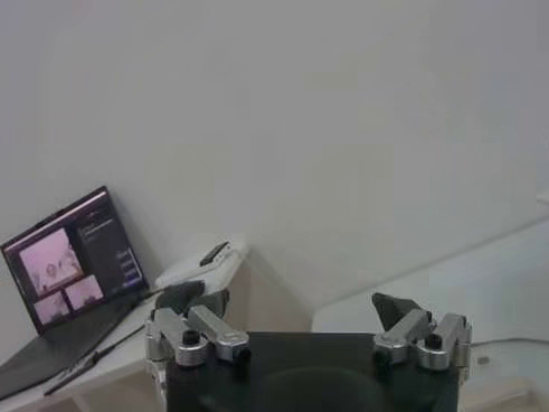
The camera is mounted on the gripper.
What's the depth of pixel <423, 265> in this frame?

In camera coordinates, pixel <423, 265> has a depth of 72.5 centimetres.

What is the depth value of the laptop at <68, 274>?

Relative to the camera, the laptop at <68, 274> sits at a depth of 87.4 centimetres.

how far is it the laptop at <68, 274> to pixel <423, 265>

The vector from the laptop at <68, 274> to pixel <423, 265> has a length of 79.5 centimetres.

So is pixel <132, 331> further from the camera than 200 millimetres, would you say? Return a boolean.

true

